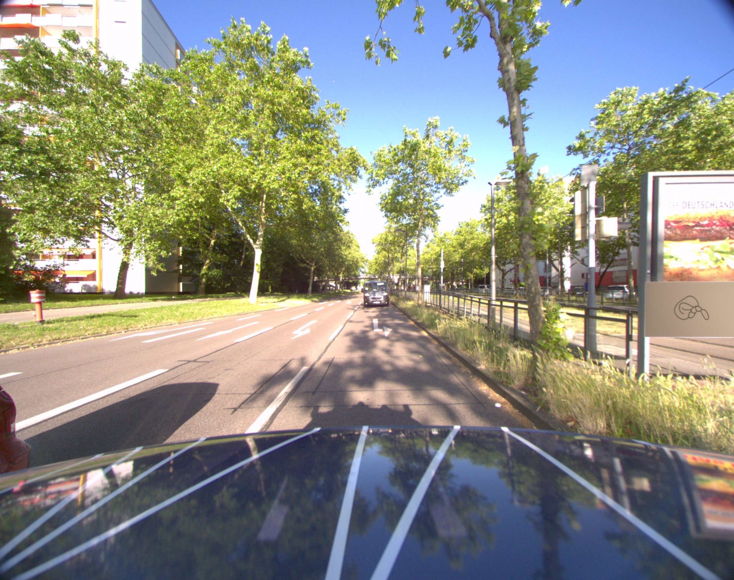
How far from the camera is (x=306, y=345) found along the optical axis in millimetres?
8273

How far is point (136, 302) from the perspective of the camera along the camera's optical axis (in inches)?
759

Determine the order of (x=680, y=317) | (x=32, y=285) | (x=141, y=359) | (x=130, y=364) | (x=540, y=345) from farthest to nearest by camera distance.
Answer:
(x=32, y=285) → (x=141, y=359) → (x=130, y=364) → (x=540, y=345) → (x=680, y=317)

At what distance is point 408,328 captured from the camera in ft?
35.3

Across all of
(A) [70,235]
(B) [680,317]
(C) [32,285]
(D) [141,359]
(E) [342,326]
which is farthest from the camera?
(C) [32,285]

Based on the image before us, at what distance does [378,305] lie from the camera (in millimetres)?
23968

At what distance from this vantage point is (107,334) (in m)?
10.1

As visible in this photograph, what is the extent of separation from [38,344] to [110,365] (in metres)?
4.11

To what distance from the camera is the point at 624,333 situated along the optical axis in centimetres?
359

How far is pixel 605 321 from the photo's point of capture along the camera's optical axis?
3835 millimetres

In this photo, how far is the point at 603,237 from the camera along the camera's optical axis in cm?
547

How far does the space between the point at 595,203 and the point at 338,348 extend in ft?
22.2

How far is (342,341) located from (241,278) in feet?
119

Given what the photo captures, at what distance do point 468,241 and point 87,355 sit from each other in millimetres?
44088

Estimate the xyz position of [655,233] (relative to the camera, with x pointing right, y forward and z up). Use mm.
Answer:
(3381, 3218, 659)

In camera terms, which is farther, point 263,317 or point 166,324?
point 263,317

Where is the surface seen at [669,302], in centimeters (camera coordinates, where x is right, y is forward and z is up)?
(355, 322, -15)

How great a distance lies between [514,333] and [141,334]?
13310 millimetres

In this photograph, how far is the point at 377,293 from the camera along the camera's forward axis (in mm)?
21810

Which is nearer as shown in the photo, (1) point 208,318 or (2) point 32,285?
(1) point 208,318

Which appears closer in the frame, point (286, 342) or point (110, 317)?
point (286, 342)

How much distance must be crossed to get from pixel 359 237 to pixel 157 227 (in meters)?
62.0

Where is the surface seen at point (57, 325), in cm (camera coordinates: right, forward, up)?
(-1197, 1035, -135)
